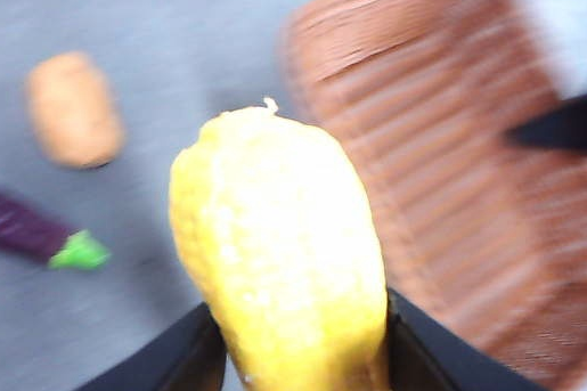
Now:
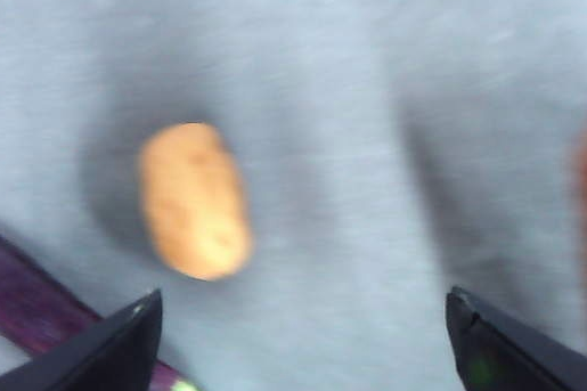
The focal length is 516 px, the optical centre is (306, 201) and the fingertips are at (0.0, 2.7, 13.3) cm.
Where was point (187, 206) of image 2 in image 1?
[64, 104]
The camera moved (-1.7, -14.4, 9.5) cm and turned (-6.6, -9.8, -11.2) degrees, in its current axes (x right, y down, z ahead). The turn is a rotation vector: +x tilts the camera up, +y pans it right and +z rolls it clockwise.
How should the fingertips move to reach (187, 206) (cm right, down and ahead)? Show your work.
In image 1: (64, 104)
Lens distortion: small
With the camera's turn undone = (64, 104) rotated by (6.6, 9.8, 11.2) degrees = (186, 13)
Shift in y = 13 - 206 = -193 px
Pixels from centre = 13 - 201 = -188 px
Depth = (focal length · move down - pixels from centre · move ahead) / shift = (516 · (-14.4) - (-188) · 9.5) / (-193) = (-7430.4 - (-1786)) / (-193) = -5644.4 / (-193) = 29.2 cm
Right of the camera = (x - centre x) · depth / focal length = (187 - 306) · 29.2 / 516 = -6.7 cm
Down from the camera = (y - centre y) · depth / focal length = (206 - 201) · 29.2 / 516 = 0.3 cm
Offset = (right, down, depth) - fingertips = (-6.7, 0.3, 29.2) - (0.0, 2.7, 13.3) = (-6.7, -2.4, 15.9) cm
Between the fingers? no
